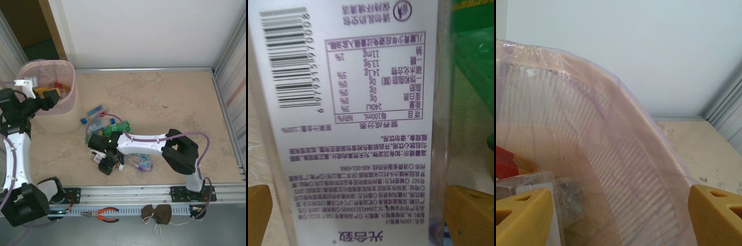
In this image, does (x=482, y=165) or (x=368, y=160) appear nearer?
(x=368, y=160)

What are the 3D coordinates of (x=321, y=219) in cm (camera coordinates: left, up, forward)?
(1.9, -3.6, 7.5)

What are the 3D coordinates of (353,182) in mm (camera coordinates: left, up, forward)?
(6, -21, 70)

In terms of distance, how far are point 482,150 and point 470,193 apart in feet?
0.13

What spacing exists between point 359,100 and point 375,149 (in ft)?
0.06

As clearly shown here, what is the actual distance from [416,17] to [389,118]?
0.03 metres

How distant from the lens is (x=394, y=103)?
0.06 m

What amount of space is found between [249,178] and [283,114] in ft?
0.27

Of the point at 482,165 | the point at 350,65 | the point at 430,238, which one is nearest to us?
the point at 350,65

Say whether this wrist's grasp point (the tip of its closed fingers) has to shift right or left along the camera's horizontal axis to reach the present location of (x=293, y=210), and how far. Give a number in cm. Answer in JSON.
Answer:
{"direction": "left", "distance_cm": 2.2}

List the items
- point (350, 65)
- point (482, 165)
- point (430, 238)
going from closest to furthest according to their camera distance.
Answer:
point (350, 65)
point (430, 238)
point (482, 165)

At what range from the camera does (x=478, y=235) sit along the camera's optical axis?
7.2 cm

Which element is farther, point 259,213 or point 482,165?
point 482,165

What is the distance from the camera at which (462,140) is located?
11.2cm

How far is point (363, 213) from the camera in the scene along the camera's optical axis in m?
0.07

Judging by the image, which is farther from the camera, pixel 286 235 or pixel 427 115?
pixel 286 235

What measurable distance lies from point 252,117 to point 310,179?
6.1cm

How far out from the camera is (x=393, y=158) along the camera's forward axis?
0.220 ft

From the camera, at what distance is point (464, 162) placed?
4.60 inches

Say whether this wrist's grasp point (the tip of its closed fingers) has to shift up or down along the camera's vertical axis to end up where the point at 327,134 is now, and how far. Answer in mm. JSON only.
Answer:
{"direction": "up", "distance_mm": 30}

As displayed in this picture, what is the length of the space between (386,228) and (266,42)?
7.5 centimetres

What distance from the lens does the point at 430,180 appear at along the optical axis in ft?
0.23

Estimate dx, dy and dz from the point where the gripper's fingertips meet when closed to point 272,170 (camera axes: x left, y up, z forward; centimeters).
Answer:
(5.0, 0.6, 1.8)

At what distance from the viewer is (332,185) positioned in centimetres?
7.0

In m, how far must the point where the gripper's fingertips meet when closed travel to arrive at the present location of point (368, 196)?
0.02

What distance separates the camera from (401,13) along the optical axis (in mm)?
53

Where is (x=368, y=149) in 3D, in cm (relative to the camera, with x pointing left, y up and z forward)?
(0.1, -0.9, 6.6)
